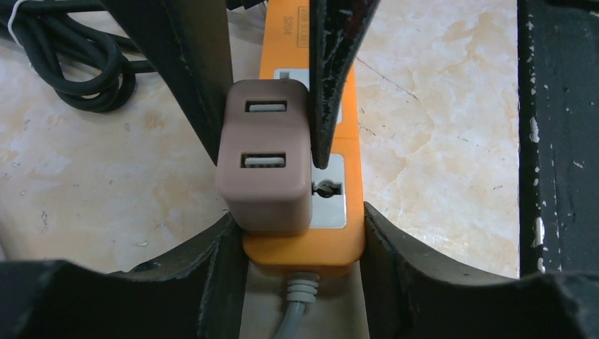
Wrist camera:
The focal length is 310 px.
Reading the image from its top edge downward, does the plug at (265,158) come after the orange power strip at (321,252)?
no
Cropping in from just one edge, from which edge, bottom or top, would the orange power strip at (321,252) survive longer than the plug?
top
